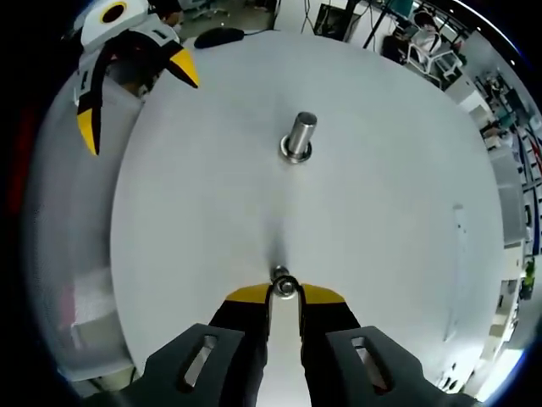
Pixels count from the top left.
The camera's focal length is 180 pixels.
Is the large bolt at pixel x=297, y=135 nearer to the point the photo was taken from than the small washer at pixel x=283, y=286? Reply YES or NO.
NO
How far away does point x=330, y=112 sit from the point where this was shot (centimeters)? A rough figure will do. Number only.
23
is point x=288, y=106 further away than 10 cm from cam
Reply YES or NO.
YES
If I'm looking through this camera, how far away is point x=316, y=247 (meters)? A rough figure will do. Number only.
0.19
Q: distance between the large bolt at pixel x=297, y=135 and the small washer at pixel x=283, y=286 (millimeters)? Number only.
132
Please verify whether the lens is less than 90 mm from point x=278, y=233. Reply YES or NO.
NO
